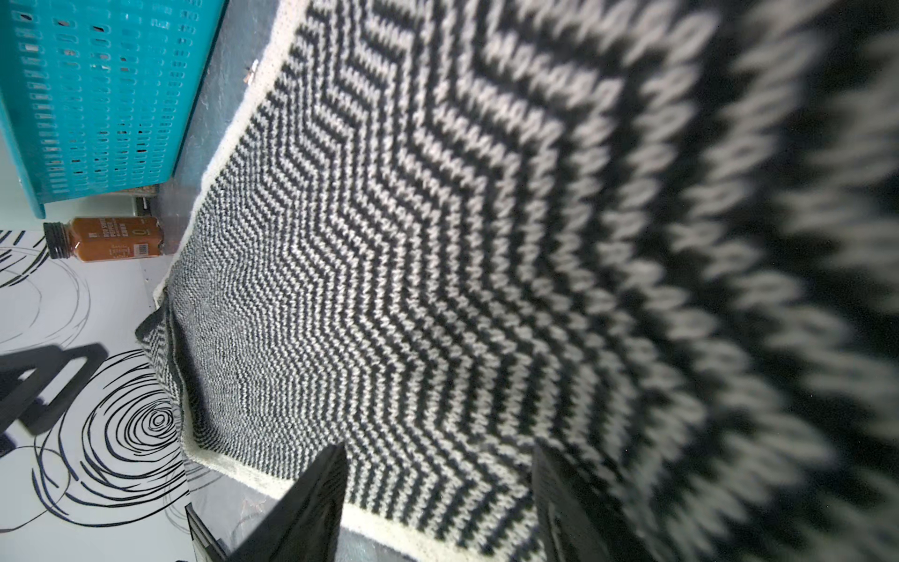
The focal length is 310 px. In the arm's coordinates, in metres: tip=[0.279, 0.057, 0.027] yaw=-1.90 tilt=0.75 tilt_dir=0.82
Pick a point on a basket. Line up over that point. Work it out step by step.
Basket: at (101, 65)
Going straight down, the gripper lands at: (479, 427)
Error right in the picture: about -0.253 m
Error up in the picture: about 0.155 m
Picture right, in the arm's axes = (cos(yaw), sin(yaw)) = (cos(-1.90), sin(-1.90)) = (-0.323, -0.946)
Picture up, in the arm's axes = (-sin(yaw), cos(yaw)) = (0.946, -0.323)
Move = error right * picture right + error up * picture up = -0.253 * (-0.323, -0.946) + 0.155 * (0.946, -0.323) = (0.228, 0.189) m
Goal = tip + move = (0.279, 0.057) + (0.228, 0.189) = (0.507, 0.246) m
Length of the move = sqrt(0.228^2 + 0.189^2) = 0.296 m
Lined up already (within 0.02 m)? 0.296 >= 0.02, so no
